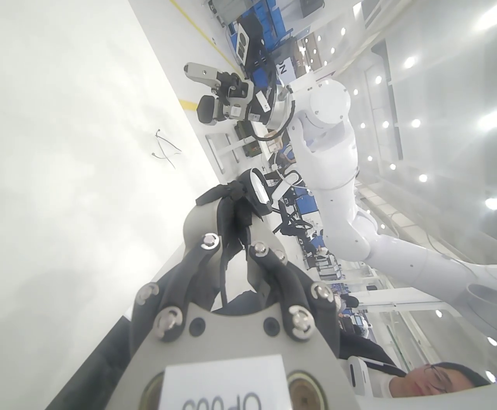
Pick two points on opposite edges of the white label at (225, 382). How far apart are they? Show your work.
Actual size ≈ 3.3 cm
Opposite edges: (163, 382), (286, 382)
Size in pixels = 286 − 163 = 123 px
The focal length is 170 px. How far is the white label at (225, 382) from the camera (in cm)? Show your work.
Depth = focal length × actual size / size in pixels = 170 × 3.3 / 123 = 4.6 cm
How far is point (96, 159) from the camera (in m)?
0.263
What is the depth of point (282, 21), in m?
4.137
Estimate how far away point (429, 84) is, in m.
3.793
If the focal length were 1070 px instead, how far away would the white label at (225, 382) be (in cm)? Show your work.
Depth = focal length × actual size / size in pixels = 1070 × 3.3 / 123 = 28.7 cm
